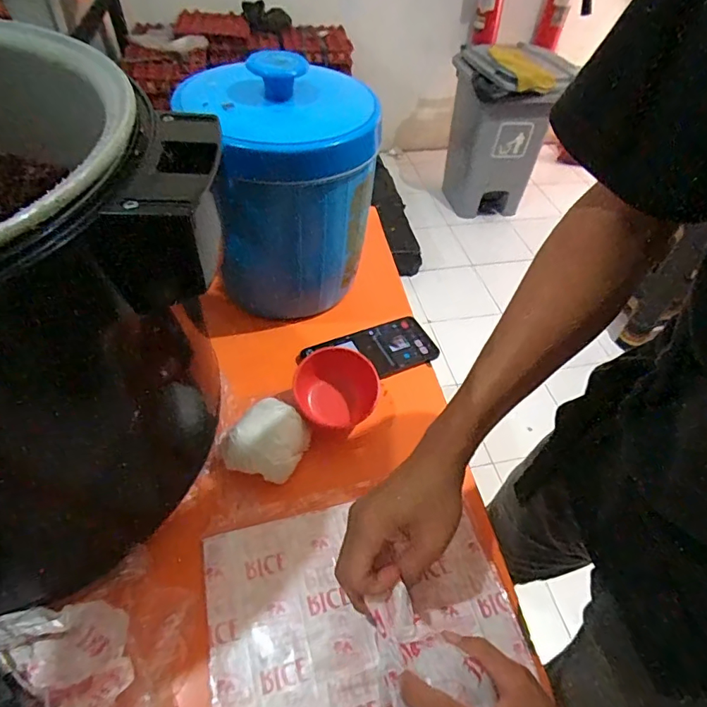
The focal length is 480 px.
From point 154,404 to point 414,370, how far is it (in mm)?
295

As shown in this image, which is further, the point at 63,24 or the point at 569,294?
the point at 63,24

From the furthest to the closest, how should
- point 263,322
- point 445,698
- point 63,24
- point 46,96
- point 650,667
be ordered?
point 63,24 → point 263,322 → point 46,96 → point 650,667 → point 445,698

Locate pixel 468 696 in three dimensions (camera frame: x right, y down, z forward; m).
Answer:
(0.076, 0.227, 0.322)

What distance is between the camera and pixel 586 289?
342 mm

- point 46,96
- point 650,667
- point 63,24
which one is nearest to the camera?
point 650,667

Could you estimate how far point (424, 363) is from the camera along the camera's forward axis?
60.0cm

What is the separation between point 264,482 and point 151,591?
13.0 centimetres

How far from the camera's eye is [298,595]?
419 mm

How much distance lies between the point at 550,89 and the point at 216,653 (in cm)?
222.7

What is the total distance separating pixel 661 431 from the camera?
40.6 cm

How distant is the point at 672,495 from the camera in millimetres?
399

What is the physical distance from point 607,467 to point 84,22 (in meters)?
2.483

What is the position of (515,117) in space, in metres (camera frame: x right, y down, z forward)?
(0.674, -0.983, 1.979)

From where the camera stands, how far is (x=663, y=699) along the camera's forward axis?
1.249 feet

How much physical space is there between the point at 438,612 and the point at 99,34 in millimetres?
2600

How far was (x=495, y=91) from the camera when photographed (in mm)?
1937

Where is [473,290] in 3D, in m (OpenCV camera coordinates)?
(0.529, -0.278, 2.114)

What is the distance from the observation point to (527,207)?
2434 mm

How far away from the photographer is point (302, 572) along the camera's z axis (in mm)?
432

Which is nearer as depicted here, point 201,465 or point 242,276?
point 201,465

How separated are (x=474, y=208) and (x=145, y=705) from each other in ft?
7.637

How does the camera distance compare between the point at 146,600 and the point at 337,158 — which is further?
the point at 337,158
